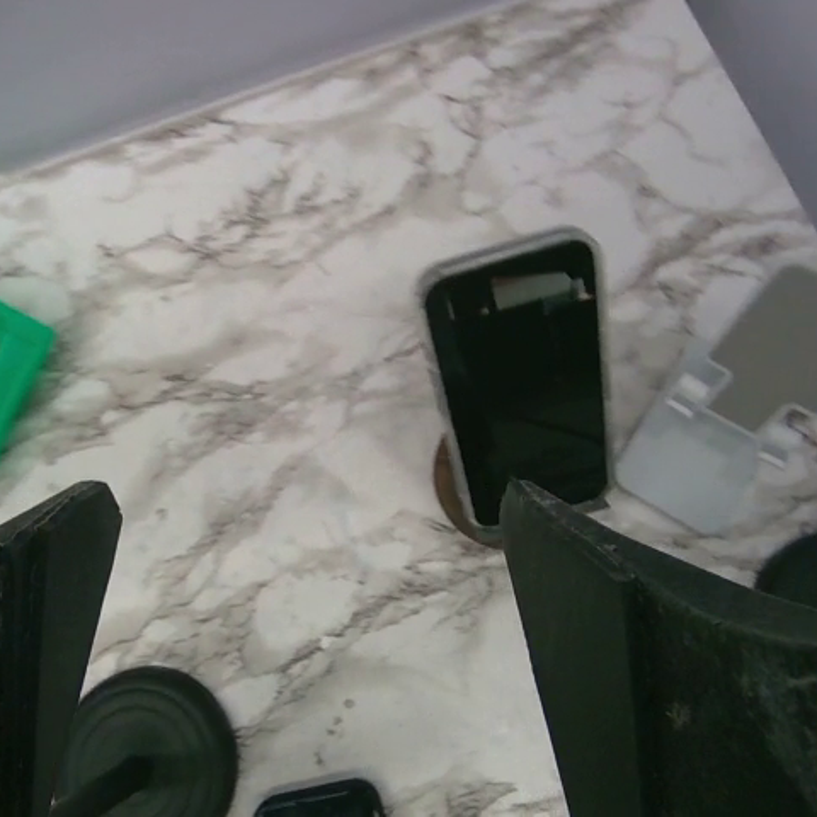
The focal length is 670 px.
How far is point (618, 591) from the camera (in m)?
0.09
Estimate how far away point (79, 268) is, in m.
0.49
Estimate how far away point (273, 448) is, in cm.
43.5
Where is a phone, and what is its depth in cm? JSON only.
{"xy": [513, 310], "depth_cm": 26.9}
